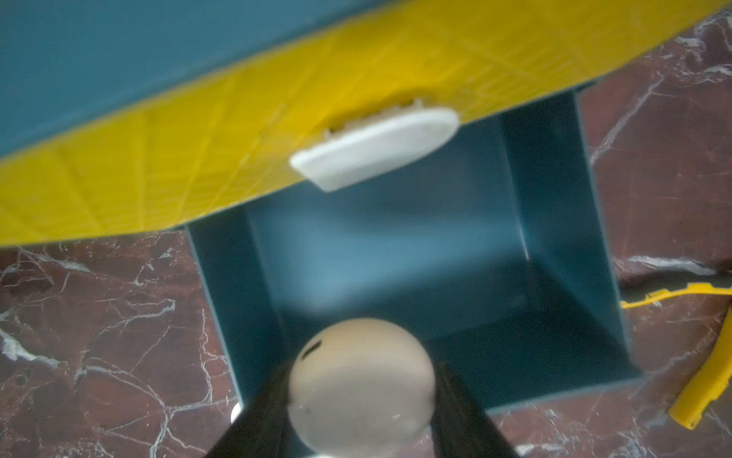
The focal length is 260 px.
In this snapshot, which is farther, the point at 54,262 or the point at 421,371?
the point at 54,262

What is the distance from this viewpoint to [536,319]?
165 mm

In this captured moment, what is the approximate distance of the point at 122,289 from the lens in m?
0.272

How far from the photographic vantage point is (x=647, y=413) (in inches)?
9.81

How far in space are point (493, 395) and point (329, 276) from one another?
10.8 centimetres

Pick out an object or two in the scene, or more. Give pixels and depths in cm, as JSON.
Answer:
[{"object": "open teal drawer", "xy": [554, 318], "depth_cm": 15.8}, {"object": "pulled-out teal drawer", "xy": [554, 221], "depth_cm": 13.9}]

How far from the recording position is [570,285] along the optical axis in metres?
0.139

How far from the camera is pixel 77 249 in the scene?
0.890 ft

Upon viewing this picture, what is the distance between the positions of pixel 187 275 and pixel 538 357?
304 mm

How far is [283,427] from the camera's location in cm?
8.3

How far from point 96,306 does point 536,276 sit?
0.414 metres

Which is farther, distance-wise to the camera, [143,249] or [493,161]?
[143,249]

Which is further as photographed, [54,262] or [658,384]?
[54,262]

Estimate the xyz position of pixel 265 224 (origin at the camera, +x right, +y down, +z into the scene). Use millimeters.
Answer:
(-64, 0, 175)

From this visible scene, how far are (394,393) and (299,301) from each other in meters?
0.112

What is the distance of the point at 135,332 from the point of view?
273mm

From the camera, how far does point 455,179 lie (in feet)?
0.552

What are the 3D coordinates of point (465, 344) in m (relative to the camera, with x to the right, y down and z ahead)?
(0.066, 0.069, 0.160)
